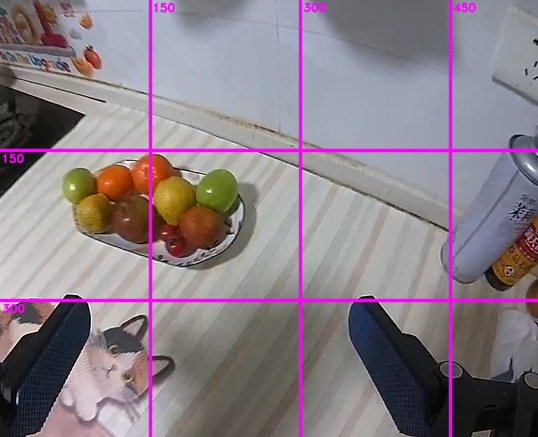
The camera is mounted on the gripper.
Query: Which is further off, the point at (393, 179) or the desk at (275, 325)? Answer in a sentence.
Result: Checking the point at (393, 179) against the desk at (275, 325), the farther from the camera turns out to be the point at (393, 179).
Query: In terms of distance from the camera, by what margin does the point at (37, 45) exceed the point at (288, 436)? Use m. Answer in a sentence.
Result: In this image, the point at (37, 45) is behind the point at (288, 436) by roughly 0.325m.
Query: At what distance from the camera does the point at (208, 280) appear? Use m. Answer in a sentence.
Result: The distance between the camera and the point at (208, 280) comes out to 0.431m.
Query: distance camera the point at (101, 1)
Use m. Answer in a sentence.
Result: The estimated depth of the point at (101, 1) from the camera is 0.445m.
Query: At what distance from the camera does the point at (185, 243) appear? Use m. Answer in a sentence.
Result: The point at (185, 243) lies at roughly 0.428m from the camera.
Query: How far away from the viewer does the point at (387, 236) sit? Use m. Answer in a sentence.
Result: Relative to the camera, the point at (387, 236) sits at a depth of 0.468m.
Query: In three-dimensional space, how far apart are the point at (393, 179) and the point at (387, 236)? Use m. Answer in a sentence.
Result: The Euclidean distance from the point at (393, 179) to the point at (387, 236) measures 0.085m.
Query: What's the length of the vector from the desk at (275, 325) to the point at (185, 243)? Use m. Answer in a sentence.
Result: Going straight from the desk at (275, 325) to the point at (185, 243) covers 0.156m.
